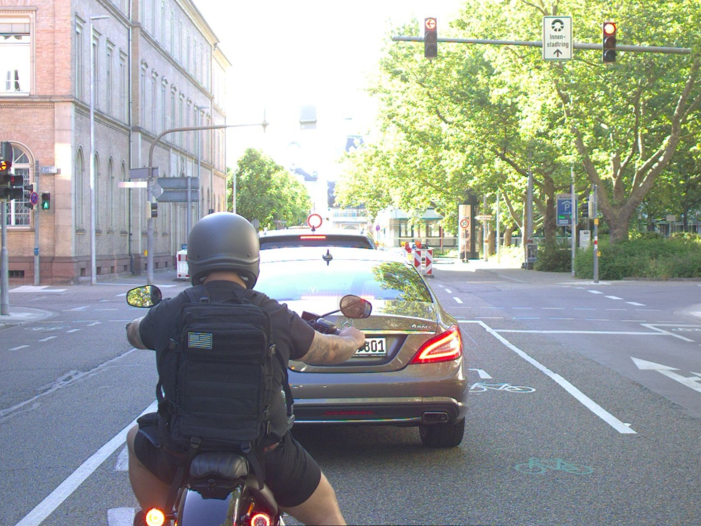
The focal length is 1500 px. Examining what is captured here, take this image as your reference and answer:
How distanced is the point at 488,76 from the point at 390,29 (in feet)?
25.0

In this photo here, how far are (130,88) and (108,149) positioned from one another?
9.07m

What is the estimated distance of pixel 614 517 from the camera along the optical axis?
8.30 meters

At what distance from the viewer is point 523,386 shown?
15394 mm

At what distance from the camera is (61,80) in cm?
4838

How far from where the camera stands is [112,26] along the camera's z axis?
53.6 metres

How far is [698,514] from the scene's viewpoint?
8407mm

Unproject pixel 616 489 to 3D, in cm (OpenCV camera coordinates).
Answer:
(164, 139, 925)

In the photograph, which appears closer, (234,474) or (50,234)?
(234,474)

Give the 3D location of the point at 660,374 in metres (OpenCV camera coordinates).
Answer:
(3.54, 1.27, 17.13)

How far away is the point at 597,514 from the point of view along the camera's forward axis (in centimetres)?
844

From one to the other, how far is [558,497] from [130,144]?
1967 inches

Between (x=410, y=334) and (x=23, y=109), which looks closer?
(x=410, y=334)

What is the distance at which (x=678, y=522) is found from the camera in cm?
811

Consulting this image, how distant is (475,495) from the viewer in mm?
8983

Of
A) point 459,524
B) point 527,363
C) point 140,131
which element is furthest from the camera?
point 140,131

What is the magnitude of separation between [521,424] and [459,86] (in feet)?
210

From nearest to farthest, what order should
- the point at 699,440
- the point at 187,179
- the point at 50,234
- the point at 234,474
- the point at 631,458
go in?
the point at 234,474
the point at 631,458
the point at 699,440
the point at 50,234
the point at 187,179

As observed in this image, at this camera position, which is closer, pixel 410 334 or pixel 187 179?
pixel 410 334

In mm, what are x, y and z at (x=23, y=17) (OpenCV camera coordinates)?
(-10534, -7861, 48484)

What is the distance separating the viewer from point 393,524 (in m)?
7.98

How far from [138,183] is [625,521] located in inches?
1772

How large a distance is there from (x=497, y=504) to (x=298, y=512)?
3.54 metres
